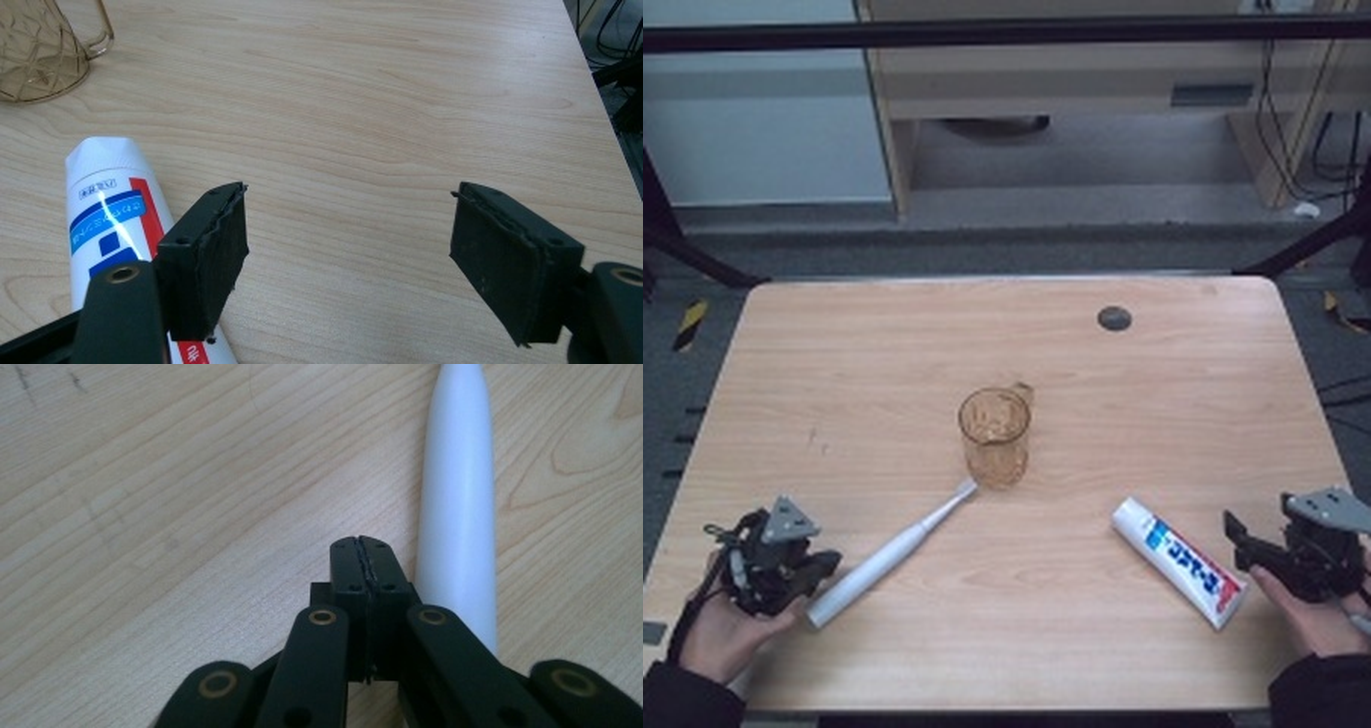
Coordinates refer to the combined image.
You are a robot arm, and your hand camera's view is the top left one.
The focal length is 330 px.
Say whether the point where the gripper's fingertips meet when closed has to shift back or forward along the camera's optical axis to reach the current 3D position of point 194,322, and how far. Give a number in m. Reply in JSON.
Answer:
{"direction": "back", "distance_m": 0.043}

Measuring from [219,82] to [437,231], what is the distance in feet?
0.632

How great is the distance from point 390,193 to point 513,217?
0.108 metres

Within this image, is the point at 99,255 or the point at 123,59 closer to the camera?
the point at 99,255

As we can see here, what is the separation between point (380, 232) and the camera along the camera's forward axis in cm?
16.8

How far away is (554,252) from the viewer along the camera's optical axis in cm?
6.4

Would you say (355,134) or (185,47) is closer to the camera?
(355,134)

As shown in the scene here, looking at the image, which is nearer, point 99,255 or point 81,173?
point 99,255

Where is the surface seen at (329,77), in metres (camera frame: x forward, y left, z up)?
(0.256, -0.007, 0.080)

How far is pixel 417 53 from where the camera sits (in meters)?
0.278

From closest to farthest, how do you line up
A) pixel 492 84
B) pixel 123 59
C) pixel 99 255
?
pixel 99 255 < pixel 492 84 < pixel 123 59

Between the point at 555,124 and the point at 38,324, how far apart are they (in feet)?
1.002

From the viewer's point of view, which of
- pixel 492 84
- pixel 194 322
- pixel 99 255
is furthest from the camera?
pixel 492 84

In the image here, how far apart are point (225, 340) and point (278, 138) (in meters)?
0.124

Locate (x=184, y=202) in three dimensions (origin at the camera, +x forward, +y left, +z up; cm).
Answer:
(18.2, 7.5, -1.2)

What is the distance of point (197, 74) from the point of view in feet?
0.858

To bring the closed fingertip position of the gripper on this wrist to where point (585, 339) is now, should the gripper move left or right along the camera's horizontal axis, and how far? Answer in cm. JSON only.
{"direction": "right", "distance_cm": 4.2}

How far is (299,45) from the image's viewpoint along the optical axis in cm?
28.9

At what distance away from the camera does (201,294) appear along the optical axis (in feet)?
0.223

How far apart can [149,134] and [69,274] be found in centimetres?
9.8

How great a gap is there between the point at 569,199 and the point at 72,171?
25.3cm

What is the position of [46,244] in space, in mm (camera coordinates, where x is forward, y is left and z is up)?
(166, 139, -32)

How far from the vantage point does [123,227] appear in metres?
0.133

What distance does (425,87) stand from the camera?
24.7 centimetres

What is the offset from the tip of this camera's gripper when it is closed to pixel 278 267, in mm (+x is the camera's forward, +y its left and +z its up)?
(44, 29, -34)

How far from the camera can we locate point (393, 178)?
0.190 metres

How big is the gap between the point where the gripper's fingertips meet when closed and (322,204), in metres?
0.068
